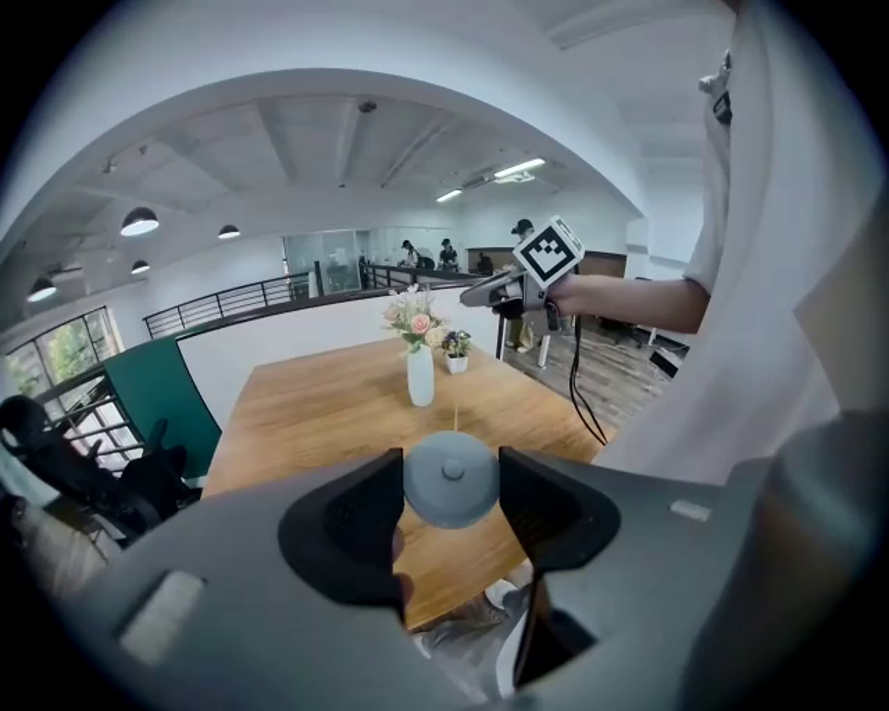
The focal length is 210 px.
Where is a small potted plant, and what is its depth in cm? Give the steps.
Position in the image: (454, 345)
Edges: (455, 331), (455, 372)
Size in pixels = 372 − 331 = 41 px
True size ≈ 14.6 cm
Depth = focal length × true size ÷ size in pixels = 210 × 14.6 ÷ 41 = 74.8 cm
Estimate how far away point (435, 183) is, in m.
4.976
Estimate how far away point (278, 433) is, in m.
0.443
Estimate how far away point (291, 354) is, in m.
0.825
